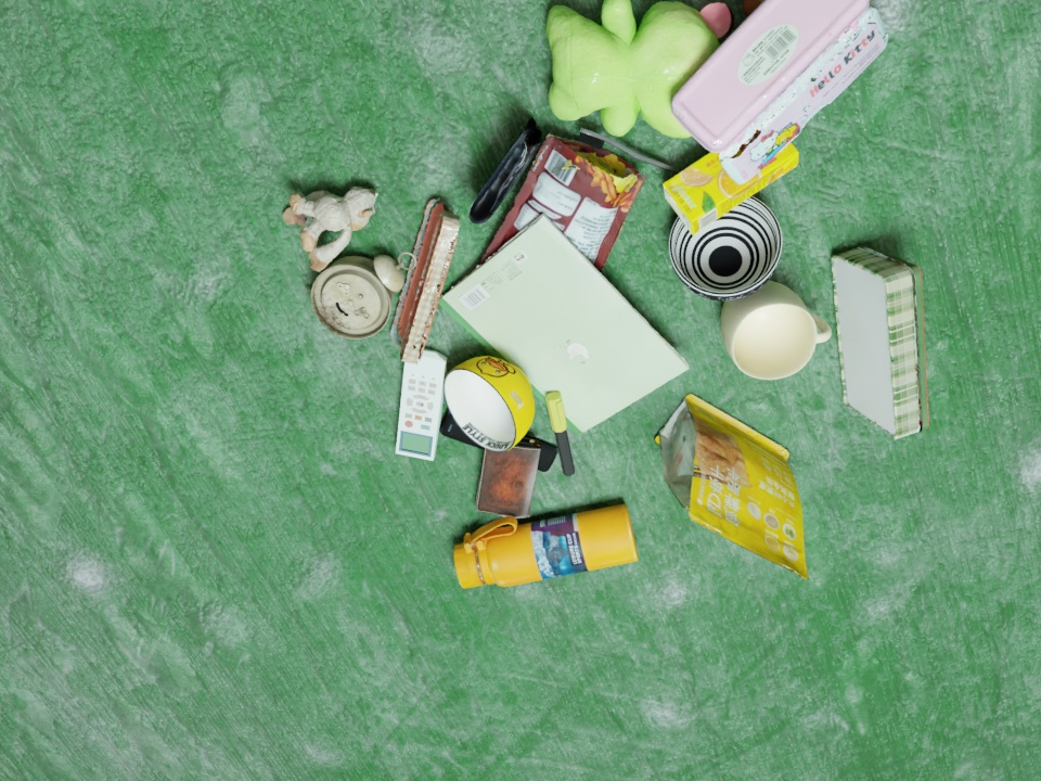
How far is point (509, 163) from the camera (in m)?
1.055
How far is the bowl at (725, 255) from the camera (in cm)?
110.6
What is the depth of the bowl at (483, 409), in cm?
119.0
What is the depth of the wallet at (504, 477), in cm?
126.3
